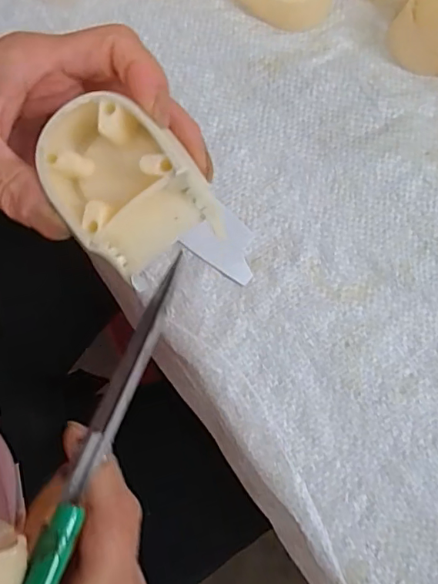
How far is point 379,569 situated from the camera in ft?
0.808

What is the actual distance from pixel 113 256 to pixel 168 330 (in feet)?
0.293

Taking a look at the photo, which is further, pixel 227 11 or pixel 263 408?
pixel 227 11

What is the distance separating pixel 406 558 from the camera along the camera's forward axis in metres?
0.246

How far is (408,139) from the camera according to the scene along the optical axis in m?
0.272

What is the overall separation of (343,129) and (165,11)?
131 millimetres

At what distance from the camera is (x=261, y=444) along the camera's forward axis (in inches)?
10.00

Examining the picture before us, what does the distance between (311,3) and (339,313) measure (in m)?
0.181

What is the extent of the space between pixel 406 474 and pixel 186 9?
0.291 meters

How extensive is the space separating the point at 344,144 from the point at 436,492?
19.1 centimetres

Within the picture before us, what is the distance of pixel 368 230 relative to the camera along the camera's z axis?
0.877ft

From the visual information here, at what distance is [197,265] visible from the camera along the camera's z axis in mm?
267

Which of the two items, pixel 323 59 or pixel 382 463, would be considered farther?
pixel 323 59

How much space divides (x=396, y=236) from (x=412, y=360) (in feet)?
0.223

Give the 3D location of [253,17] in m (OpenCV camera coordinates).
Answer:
(0.021, -0.169, 0.284)

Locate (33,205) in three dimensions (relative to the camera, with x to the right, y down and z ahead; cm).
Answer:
(-6.6, -3.2, 17.8)

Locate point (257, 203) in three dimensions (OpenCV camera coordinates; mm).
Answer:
(22, -51, 271)

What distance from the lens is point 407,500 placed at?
24.8cm

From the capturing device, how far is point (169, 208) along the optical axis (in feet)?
0.579

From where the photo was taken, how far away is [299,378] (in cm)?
25.9

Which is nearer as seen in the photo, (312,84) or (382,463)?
(382,463)
